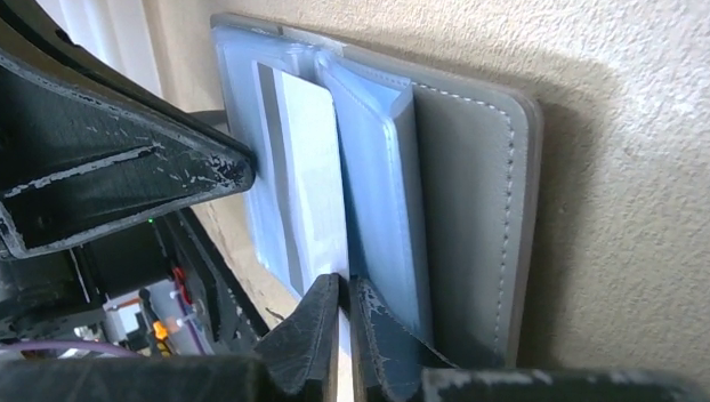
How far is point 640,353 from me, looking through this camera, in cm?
The depth is 8.5 cm.

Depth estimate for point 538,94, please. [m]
Its depth is about 0.086 m.

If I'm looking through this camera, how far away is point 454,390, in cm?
That's 3.2 cm.

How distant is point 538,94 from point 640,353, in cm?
The distance is about 4.8 cm.

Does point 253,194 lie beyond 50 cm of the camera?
No

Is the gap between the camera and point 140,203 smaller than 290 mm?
Yes

